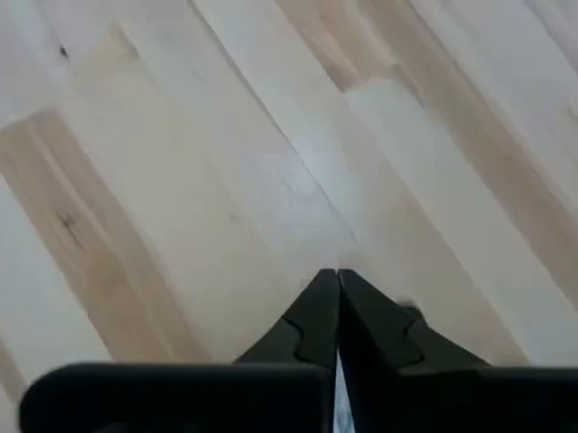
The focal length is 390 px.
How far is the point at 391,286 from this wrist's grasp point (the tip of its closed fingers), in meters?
0.114

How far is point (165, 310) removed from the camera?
196 mm

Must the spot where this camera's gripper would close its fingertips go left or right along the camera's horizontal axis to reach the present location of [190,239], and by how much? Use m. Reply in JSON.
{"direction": "left", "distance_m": 0.064}

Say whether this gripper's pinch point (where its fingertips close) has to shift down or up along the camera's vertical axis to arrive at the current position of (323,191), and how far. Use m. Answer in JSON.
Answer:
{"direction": "up", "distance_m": 0.033}

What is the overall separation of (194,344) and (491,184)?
192 millimetres

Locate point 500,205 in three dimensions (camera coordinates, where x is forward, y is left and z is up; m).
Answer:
(0.231, -0.127, 0.007)

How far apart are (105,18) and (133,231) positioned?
0.406 ft

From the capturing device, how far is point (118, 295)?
19.5 cm

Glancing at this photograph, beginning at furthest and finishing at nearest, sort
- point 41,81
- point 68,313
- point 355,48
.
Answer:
1. point 355,48
2. point 41,81
3. point 68,313

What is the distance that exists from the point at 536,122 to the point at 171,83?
8.90 inches

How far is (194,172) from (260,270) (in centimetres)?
6.3

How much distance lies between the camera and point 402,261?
0.217 m

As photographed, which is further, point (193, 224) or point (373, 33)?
point (373, 33)

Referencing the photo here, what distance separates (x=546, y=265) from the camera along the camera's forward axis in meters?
0.227

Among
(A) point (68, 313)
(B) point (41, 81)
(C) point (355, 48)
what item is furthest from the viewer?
(C) point (355, 48)

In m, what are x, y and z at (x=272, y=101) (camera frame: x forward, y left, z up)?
(0.226, 0.009, 0.066)

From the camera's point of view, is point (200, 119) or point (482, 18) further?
point (482, 18)

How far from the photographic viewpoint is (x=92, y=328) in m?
0.190

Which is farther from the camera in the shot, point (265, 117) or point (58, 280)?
point (265, 117)

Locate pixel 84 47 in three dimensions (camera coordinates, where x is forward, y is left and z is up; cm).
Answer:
(21.8, 11.2, 9.3)

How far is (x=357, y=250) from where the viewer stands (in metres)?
0.215

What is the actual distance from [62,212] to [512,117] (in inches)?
10.52

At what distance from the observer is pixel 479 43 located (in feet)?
0.828

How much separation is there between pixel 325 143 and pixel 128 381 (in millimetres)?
201

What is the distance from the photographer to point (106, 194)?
0.204m

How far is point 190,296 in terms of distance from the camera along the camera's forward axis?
0.199 metres

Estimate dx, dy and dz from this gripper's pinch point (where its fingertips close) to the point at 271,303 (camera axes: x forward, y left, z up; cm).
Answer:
(9.4, 2.2, -2.6)
